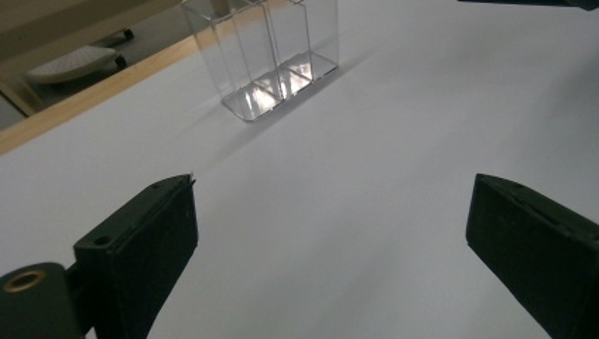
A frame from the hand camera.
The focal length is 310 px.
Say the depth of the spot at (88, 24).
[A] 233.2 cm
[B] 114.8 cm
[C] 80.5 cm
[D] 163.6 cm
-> [B] 114.8 cm
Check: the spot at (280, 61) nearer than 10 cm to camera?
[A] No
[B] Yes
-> [A] No
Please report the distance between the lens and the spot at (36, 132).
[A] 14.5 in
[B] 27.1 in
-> [A] 14.5 in
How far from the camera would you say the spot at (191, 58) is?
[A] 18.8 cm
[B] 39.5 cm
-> [B] 39.5 cm
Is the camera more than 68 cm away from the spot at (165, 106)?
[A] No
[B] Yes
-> [A] No
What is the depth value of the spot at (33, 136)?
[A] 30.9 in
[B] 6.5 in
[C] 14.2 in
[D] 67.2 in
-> [C] 14.2 in
